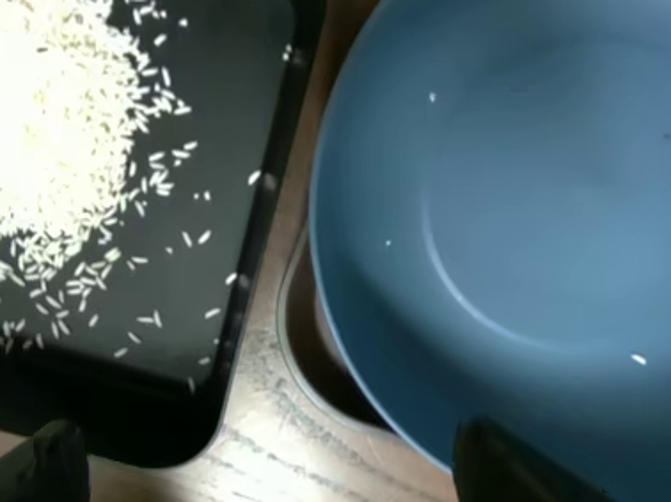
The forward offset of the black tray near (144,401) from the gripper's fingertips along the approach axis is 114 mm.
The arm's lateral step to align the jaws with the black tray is 49 mm left.
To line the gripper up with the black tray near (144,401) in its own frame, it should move 49 mm left and 90 mm down.
